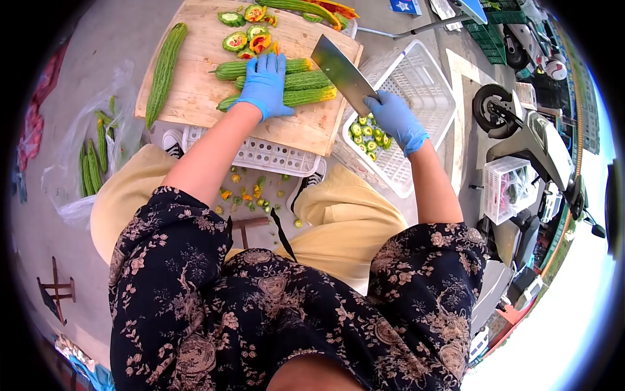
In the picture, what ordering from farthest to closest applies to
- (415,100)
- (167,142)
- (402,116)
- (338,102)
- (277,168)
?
(415,100)
(167,142)
(277,168)
(338,102)
(402,116)

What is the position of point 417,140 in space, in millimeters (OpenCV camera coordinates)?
(151, -103, 261)

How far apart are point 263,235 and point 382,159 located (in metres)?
0.65

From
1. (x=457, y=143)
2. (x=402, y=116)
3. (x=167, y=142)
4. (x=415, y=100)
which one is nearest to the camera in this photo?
(x=402, y=116)

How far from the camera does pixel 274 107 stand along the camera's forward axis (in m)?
0.33

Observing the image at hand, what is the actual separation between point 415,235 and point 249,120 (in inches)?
13.21

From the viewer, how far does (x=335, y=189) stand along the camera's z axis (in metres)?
0.67

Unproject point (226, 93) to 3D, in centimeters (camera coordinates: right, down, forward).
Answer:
(-19.8, -25.2, 35.0)

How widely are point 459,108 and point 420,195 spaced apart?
127.0cm

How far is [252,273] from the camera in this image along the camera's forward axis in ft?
1.08

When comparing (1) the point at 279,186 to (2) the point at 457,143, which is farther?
(2) the point at 457,143

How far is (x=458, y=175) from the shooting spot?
121.5 centimetres

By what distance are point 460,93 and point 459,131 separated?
287 millimetres

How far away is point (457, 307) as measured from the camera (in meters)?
0.19

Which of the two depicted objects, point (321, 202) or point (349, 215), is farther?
point (321, 202)

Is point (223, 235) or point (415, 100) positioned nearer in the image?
point (223, 235)

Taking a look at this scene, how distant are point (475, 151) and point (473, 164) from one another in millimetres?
108

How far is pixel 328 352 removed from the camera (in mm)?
150

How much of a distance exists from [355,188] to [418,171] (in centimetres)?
34.4

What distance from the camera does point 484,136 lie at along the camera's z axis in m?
1.16

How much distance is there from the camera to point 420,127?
0.868ft

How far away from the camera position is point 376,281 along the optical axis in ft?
0.96

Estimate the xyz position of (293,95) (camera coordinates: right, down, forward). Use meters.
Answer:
(-0.049, -0.235, 0.364)
